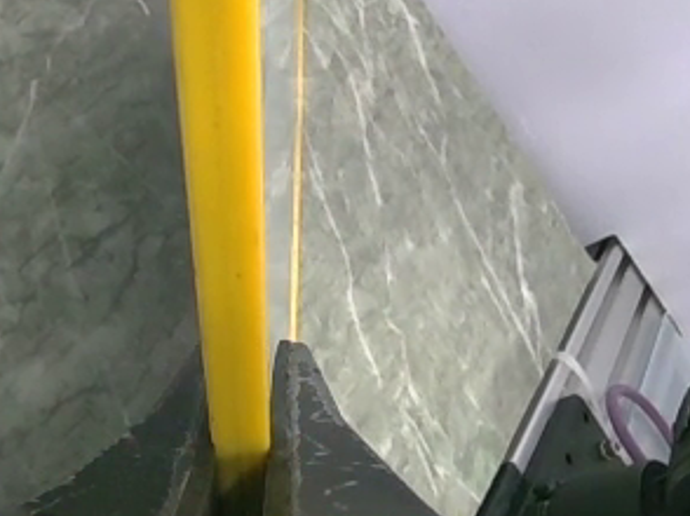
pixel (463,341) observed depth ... 0.486m
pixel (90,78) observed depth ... 0.362m
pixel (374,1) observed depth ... 0.570m
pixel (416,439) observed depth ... 0.423m
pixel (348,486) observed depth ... 0.086m
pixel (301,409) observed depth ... 0.108m
